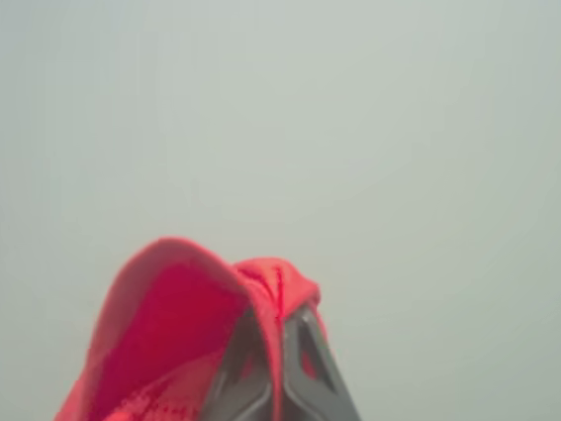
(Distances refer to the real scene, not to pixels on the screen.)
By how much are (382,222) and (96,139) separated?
370mm

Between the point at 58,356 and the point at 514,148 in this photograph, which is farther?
the point at 58,356

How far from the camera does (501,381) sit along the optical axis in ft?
2.017

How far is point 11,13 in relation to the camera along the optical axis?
61.2 cm

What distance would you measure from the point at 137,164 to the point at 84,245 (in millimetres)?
126

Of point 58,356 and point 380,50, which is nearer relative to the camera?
point 380,50

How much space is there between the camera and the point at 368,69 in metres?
0.594

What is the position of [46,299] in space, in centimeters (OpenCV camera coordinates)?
(-31.1, 12.0, 64.5)

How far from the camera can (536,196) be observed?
0.595 metres

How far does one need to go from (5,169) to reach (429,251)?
1.795ft

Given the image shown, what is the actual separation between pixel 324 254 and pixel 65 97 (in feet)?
1.228

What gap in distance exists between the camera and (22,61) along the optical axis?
2.026ft

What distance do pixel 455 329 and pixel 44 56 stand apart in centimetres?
61.5

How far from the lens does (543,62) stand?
1.898 ft

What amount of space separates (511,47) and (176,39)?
390 mm

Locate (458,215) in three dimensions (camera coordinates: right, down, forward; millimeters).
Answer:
(219, 8, 604)

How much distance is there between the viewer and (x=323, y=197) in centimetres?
61.3

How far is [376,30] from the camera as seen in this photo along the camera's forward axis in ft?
1.928

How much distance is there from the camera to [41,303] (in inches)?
25.41

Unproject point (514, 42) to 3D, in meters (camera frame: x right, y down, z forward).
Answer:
(0.270, -0.193, 0.577)
